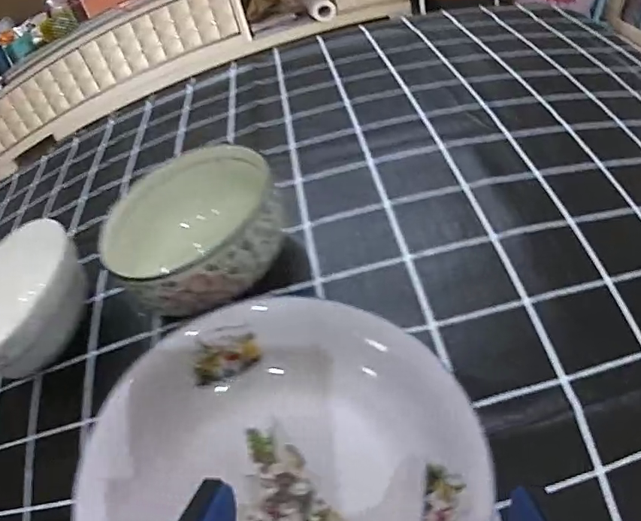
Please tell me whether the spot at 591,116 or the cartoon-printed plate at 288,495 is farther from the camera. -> The spot at 591,116 is deeper.
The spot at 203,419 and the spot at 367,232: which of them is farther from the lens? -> Looks like the spot at 367,232.
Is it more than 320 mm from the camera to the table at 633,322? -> No.
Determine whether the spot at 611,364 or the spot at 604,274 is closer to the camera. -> The spot at 611,364.
